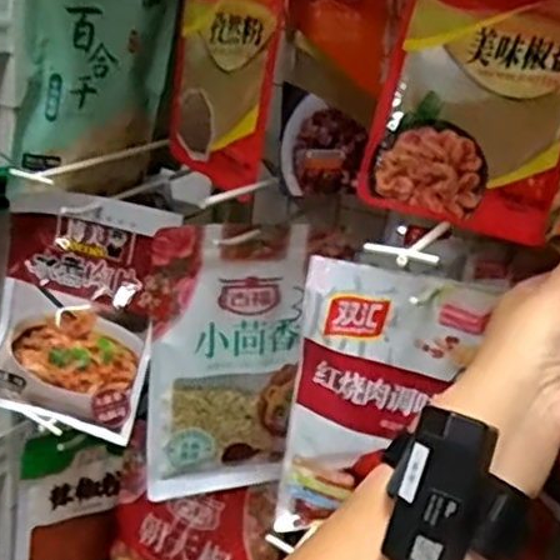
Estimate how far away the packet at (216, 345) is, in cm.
57.6
